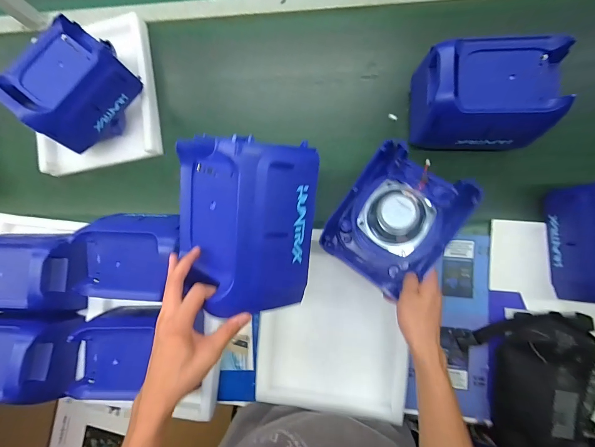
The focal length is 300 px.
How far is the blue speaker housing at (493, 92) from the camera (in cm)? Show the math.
Opposite edges: (409, 95), (575, 95)
Real size ≈ 30.0 cm
Size in the image = 575 − 409 = 166 px
Distance from the camera = focal length × real size / size in the image = 300 × 30.0 / 166 = 54.2 cm
